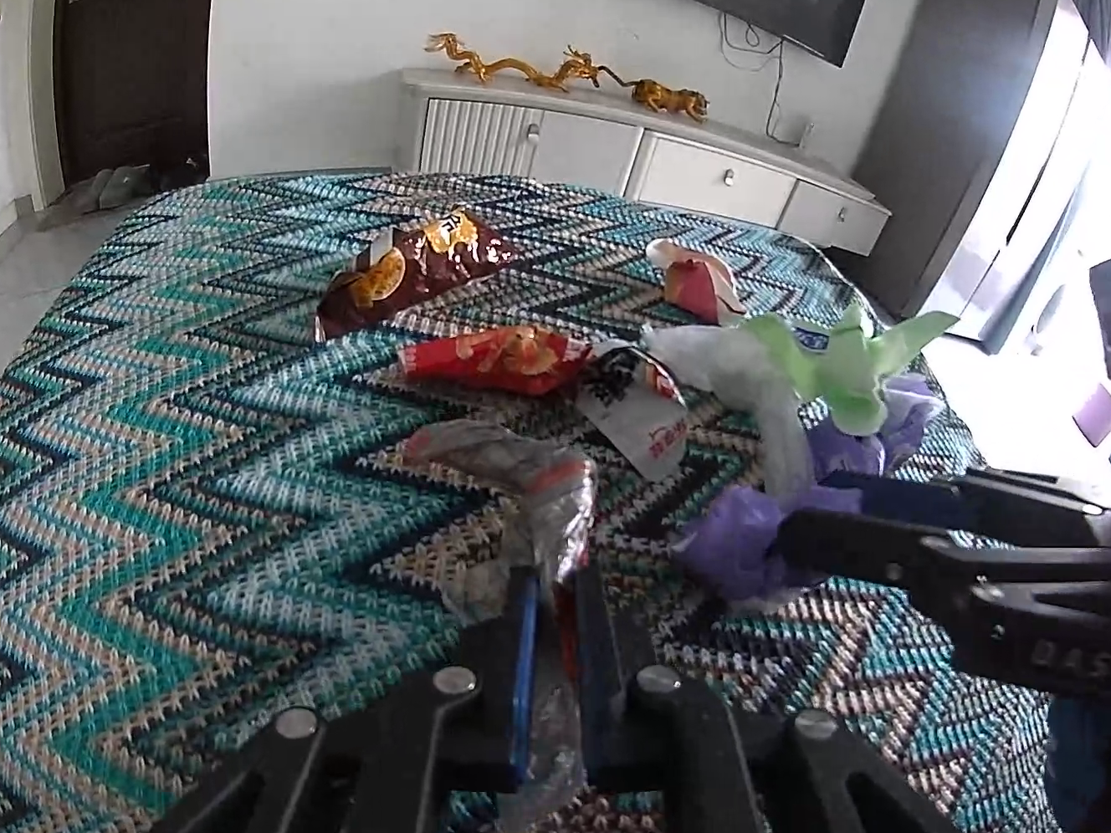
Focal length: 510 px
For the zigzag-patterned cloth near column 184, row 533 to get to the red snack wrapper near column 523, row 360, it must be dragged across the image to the right.
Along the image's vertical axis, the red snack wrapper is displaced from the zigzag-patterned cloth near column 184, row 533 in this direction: up.
